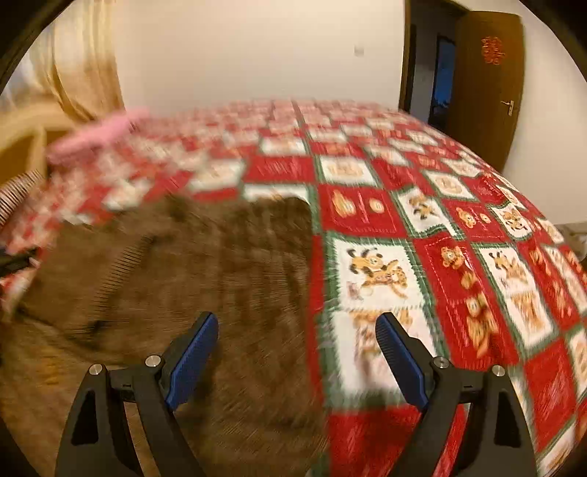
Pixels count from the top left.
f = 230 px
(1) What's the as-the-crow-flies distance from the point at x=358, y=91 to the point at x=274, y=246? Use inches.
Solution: 83.1 in
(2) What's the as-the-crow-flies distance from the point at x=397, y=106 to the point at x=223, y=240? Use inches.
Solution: 90.9 in
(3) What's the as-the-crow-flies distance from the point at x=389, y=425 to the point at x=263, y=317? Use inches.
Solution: 4.1 in
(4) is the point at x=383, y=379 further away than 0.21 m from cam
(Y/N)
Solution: N
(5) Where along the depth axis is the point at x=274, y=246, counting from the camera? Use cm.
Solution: 17.6 cm
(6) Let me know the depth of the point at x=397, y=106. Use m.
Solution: 1.690 m
